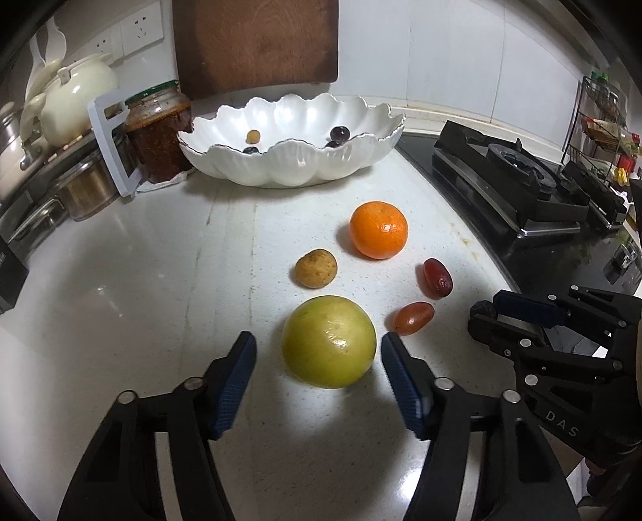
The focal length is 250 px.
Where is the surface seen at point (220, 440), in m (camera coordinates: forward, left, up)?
(0.105, 0.054, -0.093)

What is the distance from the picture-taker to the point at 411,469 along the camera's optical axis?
0.09m

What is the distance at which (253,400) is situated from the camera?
12.2cm

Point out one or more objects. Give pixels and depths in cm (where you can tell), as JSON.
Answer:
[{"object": "wooden board", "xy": [257, 44]}, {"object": "dark red date", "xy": [437, 277], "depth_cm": 15.8}, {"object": "yellow-green round fruit", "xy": [329, 342], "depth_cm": 10.2}, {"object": "white scalloped bowl", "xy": [297, 168], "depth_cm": 20.3}, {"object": "small tan fruit", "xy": [316, 269], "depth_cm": 15.8}, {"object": "orange-red oval fruit", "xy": [413, 318], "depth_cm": 13.9}]

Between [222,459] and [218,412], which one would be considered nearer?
[218,412]

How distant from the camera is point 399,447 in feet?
0.33

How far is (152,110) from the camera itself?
0.21 meters

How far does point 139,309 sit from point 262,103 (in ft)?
1.22

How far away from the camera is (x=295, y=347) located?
10.5 cm

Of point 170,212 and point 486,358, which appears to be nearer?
point 486,358

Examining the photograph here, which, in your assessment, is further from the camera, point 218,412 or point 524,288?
point 524,288

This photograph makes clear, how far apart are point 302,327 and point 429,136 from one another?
45.0cm

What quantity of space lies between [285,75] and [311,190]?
0.812 feet

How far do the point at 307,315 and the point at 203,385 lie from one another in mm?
55

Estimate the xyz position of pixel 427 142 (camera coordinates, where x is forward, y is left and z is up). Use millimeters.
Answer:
(360, -192, 228)

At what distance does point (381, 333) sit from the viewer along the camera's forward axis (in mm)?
148

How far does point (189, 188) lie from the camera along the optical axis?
277 millimetres

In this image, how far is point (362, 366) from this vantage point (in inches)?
4.27
